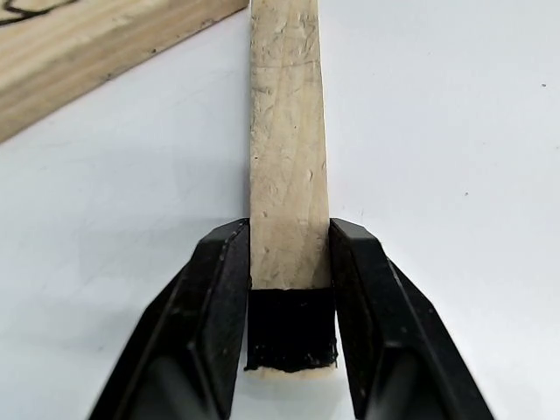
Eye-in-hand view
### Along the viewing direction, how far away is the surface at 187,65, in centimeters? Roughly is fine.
Close to 11 cm.

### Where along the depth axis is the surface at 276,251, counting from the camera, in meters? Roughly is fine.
Around 0.09 m.

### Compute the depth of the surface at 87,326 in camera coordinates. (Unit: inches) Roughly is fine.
It's about 4 in away.

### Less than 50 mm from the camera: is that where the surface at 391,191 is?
No

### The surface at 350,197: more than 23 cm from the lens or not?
No

